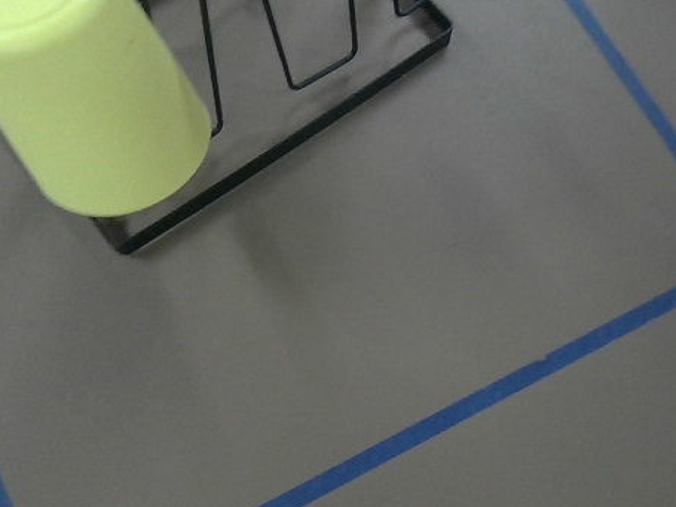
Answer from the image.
camera to pixel <60, 254> distance pls
Report lengths in inches. Answer in a sentence. -> The depth of pixel <60, 254> is 14.7 inches.
Please report the distance between the lens and pixel <488, 219>. Report lengths in inches. Answer in a sentence. -> The camera sees pixel <488, 219> at a depth of 14.4 inches.
Please report the distance between the lens and pixel <630, 127>. Report lengths in inches. Answer in a sentence. -> The depth at pixel <630, 127> is 14.8 inches.
